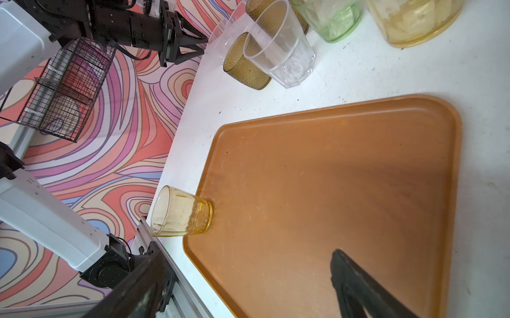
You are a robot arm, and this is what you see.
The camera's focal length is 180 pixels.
To be in line with the orange-brown tray located at (331, 179), the fingertips should slide 4 inches right.
The orange-brown tray located at (331, 179) lies ahead of the gripper tips, along the gripper axis, by 4 inches.
